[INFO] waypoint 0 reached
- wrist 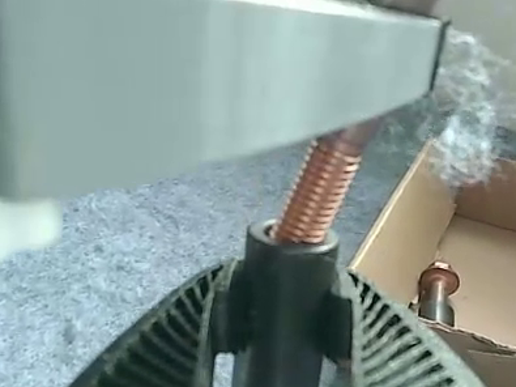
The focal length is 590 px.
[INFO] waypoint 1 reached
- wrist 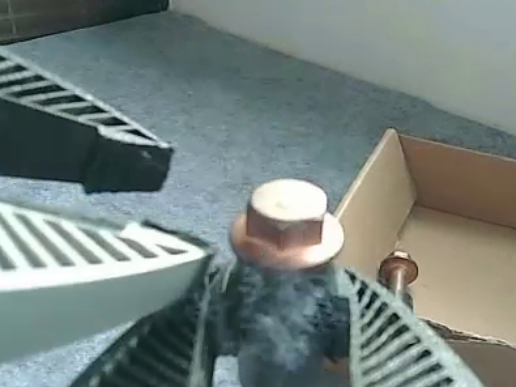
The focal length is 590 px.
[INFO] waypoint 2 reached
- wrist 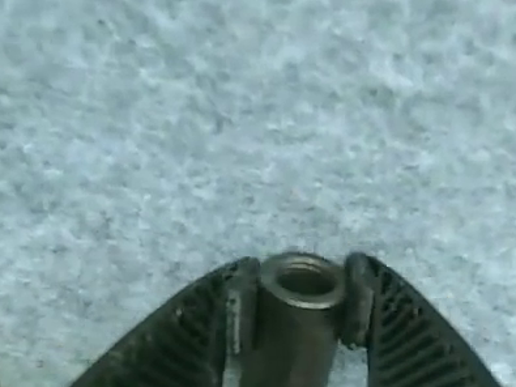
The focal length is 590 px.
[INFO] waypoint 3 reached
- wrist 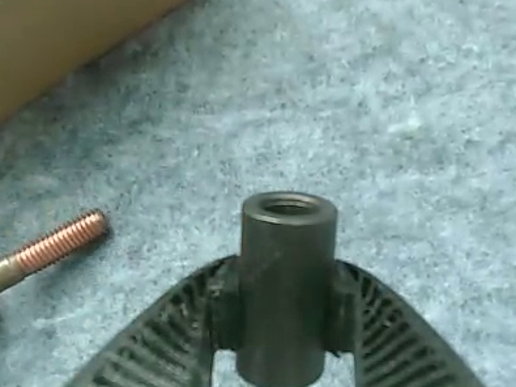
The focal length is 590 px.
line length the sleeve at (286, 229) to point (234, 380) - 86 millimetres
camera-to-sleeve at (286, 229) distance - 108 millimetres
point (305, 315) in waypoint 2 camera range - 109 millimetres
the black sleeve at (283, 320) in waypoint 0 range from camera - 112 millimetres
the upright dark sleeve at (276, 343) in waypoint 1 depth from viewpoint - 110 millimetres
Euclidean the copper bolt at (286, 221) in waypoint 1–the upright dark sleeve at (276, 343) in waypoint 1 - 24 millimetres
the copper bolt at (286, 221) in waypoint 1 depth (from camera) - 102 millimetres
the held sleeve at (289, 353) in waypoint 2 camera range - 113 millimetres
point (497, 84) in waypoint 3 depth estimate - 160 millimetres
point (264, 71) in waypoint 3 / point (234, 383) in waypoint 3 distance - 95 millimetres
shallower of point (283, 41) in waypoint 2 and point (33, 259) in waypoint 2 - Point (283, 41) in waypoint 2
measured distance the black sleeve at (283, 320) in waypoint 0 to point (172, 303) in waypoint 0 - 21 millimetres
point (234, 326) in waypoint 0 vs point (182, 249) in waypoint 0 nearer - Point (234, 326) in waypoint 0
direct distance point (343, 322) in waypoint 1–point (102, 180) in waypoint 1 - 55 millimetres
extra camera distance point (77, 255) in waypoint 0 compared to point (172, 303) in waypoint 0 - 252 millimetres
